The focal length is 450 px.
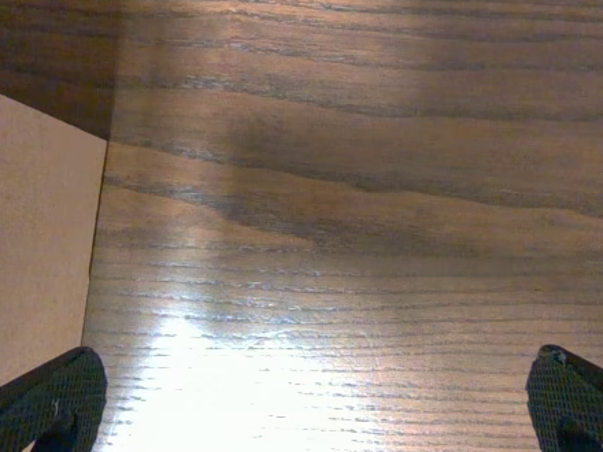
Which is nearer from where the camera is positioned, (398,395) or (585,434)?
(585,434)

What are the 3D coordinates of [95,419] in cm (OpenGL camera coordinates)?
(-4.4, -4.2, -9.6)

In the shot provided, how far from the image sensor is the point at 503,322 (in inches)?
5.90

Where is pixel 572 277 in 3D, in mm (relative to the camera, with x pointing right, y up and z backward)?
(93, -18, -150)

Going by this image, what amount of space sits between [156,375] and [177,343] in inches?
0.52

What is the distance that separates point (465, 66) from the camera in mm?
151

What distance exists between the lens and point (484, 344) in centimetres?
15.0

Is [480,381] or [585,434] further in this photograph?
[480,381]

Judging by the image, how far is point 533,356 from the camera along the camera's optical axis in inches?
5.89

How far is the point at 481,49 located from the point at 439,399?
121 millimetres

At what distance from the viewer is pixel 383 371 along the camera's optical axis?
0.150m

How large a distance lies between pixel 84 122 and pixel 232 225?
0.062 metres

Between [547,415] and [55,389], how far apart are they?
0.093m

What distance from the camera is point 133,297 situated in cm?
15.2

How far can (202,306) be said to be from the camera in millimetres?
152

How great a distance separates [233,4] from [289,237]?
8.3cm

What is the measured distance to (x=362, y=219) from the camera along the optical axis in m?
0.151

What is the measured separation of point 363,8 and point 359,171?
57 millimetres

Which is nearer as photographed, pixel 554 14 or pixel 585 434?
pixel 585 434

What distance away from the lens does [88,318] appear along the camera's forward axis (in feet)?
0.499

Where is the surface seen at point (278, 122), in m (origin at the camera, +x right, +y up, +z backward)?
(-0.008, 0.035, -0.152)
